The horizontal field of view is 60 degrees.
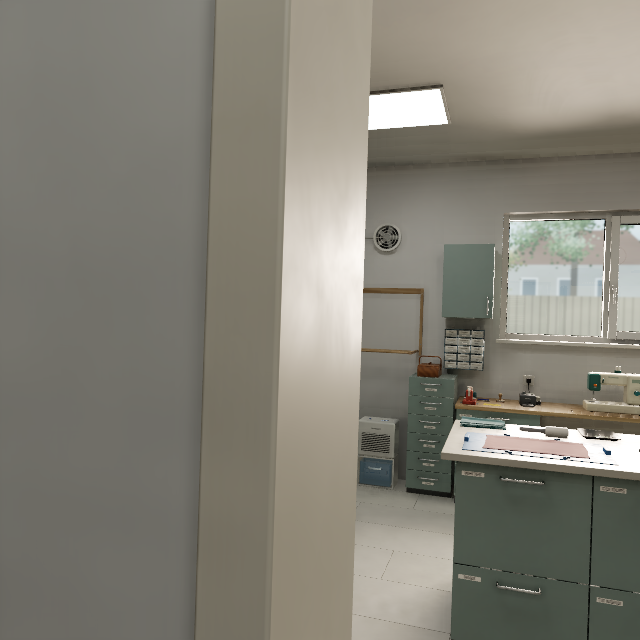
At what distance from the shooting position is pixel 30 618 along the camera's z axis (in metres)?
0.23

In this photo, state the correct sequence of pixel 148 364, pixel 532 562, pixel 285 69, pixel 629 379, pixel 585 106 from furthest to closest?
pixel 629 379 → pixel 585 106 → pixel 532 562 → pixel 148 364 → pixel 285 69

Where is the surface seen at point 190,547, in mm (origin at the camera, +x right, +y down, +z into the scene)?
(-48, 85, 205)

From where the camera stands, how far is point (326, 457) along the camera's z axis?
0.820 ft

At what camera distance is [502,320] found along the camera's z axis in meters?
4.71

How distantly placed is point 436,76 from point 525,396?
243.9 cm

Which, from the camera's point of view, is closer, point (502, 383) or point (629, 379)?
point (629, 379)

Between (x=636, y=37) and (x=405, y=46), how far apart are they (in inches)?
43.16

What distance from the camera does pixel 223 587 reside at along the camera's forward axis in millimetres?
196

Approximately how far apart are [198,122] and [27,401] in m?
0.13

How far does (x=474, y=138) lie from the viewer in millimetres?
4142

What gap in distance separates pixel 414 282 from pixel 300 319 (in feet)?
15.55

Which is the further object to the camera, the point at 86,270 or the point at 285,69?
the point at 86,270

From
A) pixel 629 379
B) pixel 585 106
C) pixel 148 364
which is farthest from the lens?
pixel 629 379

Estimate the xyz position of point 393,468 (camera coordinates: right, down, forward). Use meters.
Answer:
(0.609, 1.231, 4.552)

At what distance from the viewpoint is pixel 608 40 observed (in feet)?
8.77

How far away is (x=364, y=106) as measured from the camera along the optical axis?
0.30 meters

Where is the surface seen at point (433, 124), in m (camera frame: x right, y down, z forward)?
(0.789, -1.359, 3.820)

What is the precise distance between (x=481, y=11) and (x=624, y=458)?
204.1cm

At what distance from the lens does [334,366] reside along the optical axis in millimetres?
258

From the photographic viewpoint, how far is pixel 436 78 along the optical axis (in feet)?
10.33

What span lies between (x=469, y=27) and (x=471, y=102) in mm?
911

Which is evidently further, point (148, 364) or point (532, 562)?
point (532, 562)
